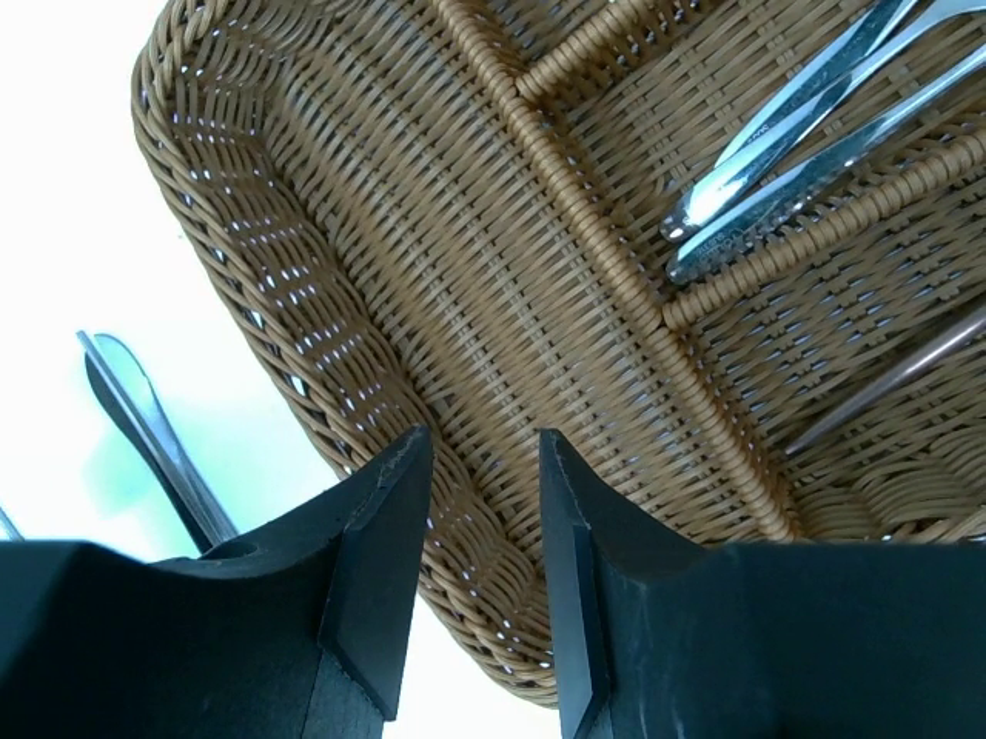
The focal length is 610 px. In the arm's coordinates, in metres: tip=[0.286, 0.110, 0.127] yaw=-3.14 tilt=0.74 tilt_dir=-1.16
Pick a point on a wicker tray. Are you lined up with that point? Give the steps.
Wicker tray: at (419, 191)
Where the gripper would land if it went straight down: (583, 363)
Offset right in the image ~ -0.071 m
Offset up in the image ~ 0.070 m
Image right, in the arm's axes = (cos(yaw), sin(yaw)) = (cos(-3.14), sin(-3.14)) = (-1.000, -0.002)
Image up, in the arm's axes = (-sin(yaw), cos(yaw)) = (0.002, -1.000)
Move = offset right * image right + offset up * image up = -0.071 * (-1.000, -0.002) + 0.070 * (0.002, -1.000) = (0.071, -0.070) m
New position = tip + move = (0.286, 0.110) + (0.071, -0.070) = (0.357, 0.040) m
Length of the move = sqrt(0.071**2 + (-0.070)**2) = 0.100 m
Lined up (within 0.02 m)? 0.100 >= 0.02, so no
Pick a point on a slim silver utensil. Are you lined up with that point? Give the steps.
Slim silver utensil: at (734, 231)
Where the gripper would land if it went straight down: (583, 363)
Offset right in the image ~ 0.055 m
Offset up in the image ~ 0.053 m
Image right, in the arm's axes = (cos(yaw), sin(yaw)) = (cos(-3.14), sin(-3.14)) = (-1.000, -0.002)
Image up, in the arm's axes = (-sin(yaw), cos(yaw)) = (0.002, -1.000)
Move = offset right * image right + offset up * image up = 0.055 * (-1.000, -0.002) + 0.053 * (0.002, -1.000) = (-0.055, -0.053) m
New position = tip + move = (0.286, 0.110) + (-0.055, -0.053) = (0.231, 0.057) m
Length of the move = sqrt((-0.055)**2 + (-0.053)**2) = 0.076 m
Lined up (within 0.02 m)? 0.076 >= 0.02, so no
